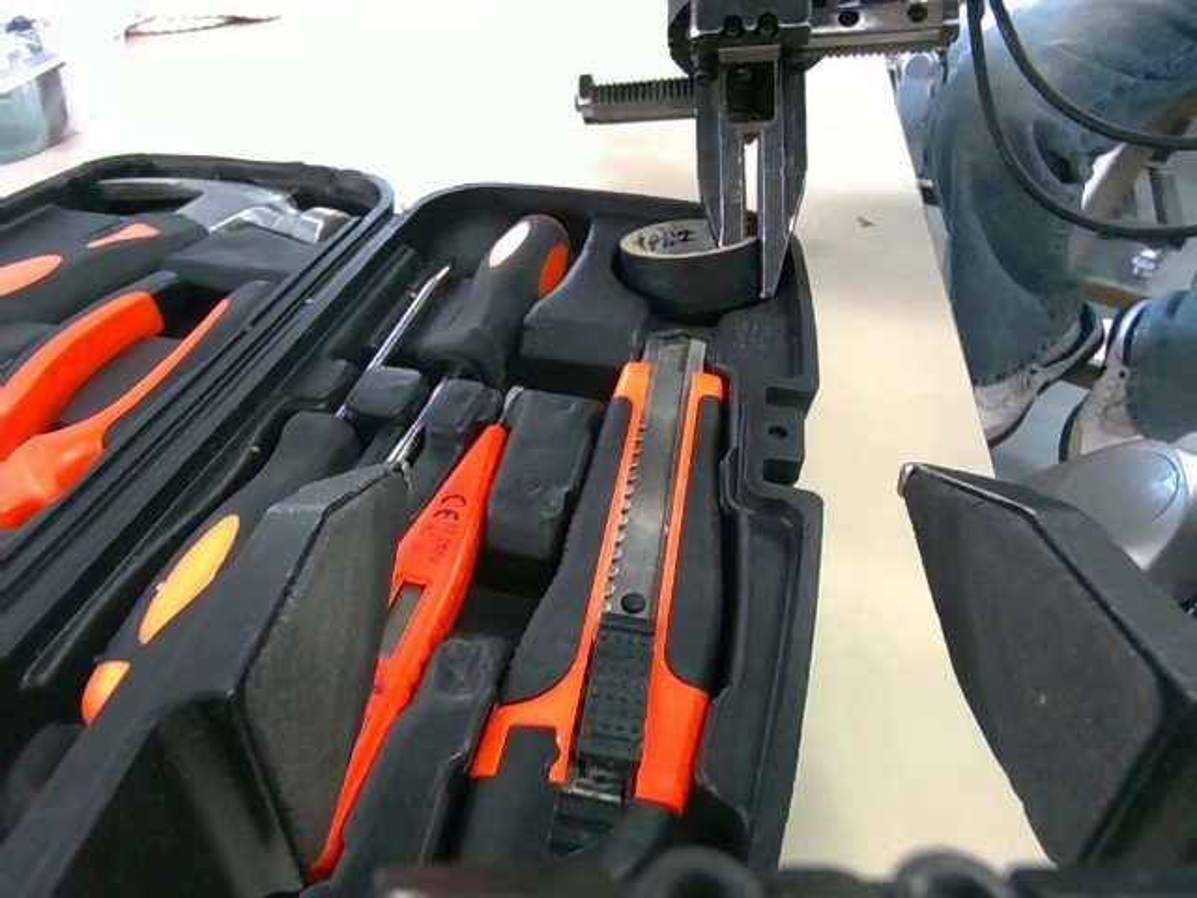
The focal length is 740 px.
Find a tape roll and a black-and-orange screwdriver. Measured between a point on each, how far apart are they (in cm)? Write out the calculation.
Tape roll: pixel (676, 262), depth ≈ 22.4 cm
Black-and-orange screwdriver: pixel (591, 734), depth ≈ 12.6 cm
Offset across the image ≈ 10.8 cm
Depth offset = 22.4 − 12.6 = 9.8 cm
Straight-line distance = √(offset across the image² + depth offset²) = √(10.8² + 9.8²) = 14.6 cm
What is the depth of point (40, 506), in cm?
16.4
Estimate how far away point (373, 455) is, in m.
0.186
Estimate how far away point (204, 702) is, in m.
0.056
